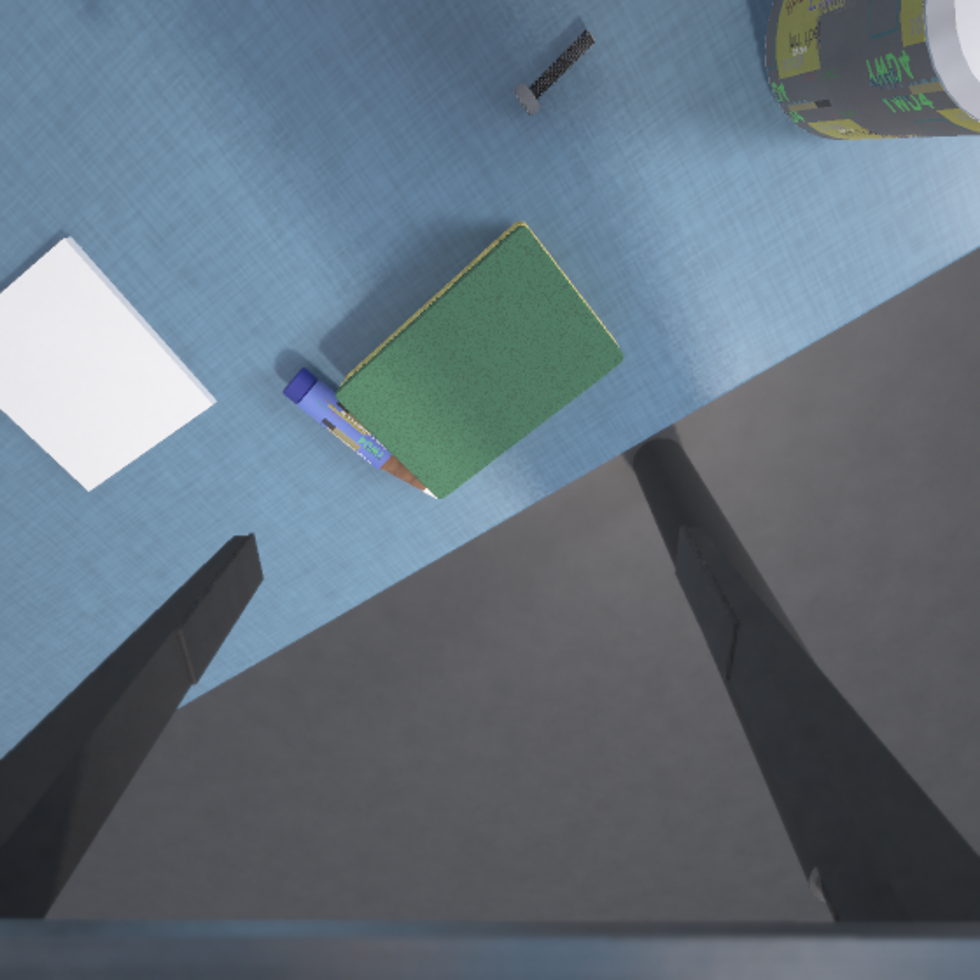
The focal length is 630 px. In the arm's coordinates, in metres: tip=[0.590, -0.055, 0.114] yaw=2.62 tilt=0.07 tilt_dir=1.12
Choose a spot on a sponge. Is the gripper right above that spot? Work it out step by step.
Sponge: at (480, 364)
Spot straight below the gripper: (482, 361)
Gap right in the image ~ 0.000 m
Gap up in the image ~ -0.001 m
Image right, in the arm's axes = (cos(yaw), sin(yaw)) = (cos(2.62), sin(2.62)) = (-0.867, 0.498)
Image up, in the arm's axes = (-sin(yaw), cos(yaw)) = (-0.498, -0.867)
Move = gap right * image right + gap up * image up = 0.000 * (-0.867, 0.498) + (-0.001) * (-0.498, -0.867) = (0.000, 0.001) m
Target = tip + move = (0.590, -0.055) + (0.000, 0.001) = (0.590, -0.054) m
Length of the move = sqrt(0.000**2 + 0.001**2) = 0.001 m
Lined up (within 0.02 m)? 0.001 < 0.02, so yes
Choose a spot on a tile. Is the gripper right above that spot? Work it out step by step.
Tile: at (88, 368)
Spot straight below the gripper: (482, 361)
Gap right in the image ~ -0.188 m
Gap up in the image ~ -0.004 m
Image right, in the arm's axes = (cos(yaw), sin(yaw)) = (cos(2.62), sin(2.62)) = (-0.867, 0.498)
Image up, in the arm's axes = (-sin(yaw), cos(yaw)) = (-0.498, -0.867)
Move = gap right * image right + gap up * image up = -0.188 * (-0.867, 0.498) + (-0.004) * (-0.498, -0.867) = (0.165, -0.090) m
Target = tip + move = (0.590, -0.055) + (0.165, -0.090) = (0.755, -0.145) m
Length of the move = sqrt(0.165**2 + (-0.090)**2) = 0.188 m
Lined up (within 0.02 m)? 0.188 >= 0.02, so no
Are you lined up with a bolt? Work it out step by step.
Bolt: at (553, 74)
Spot straight below the gripper: (482, 361)
Gap right in the image ~ 0.031 m
Gap up in the image ~ 0.105 m
Image right, in the arm's axes = (cos(yaw), sin(yaw)) = (cos(2.62), sin(2.62)) = (-0.867, 0.498)
Image up, in the arm's axes = (-sin(yaw), cos(yaw)) = (-0.498, -0.867)
Move = gap right * image right + gap up * image up = 0.031 * (-0.867, 0.498) + 0.105 * (-0.498, -0.867) = (-0.079, -0.076) m
Target = tip + move = (0.590, -0.055) + (-0.079, -0.076) = (0.511, -0.131) m
Length of the move = sqrt((-0.079)**2 + (-0.076)**2) = 0.110 m
Lined up (within 0.02 m)? 0.110 >= 0.02, so no
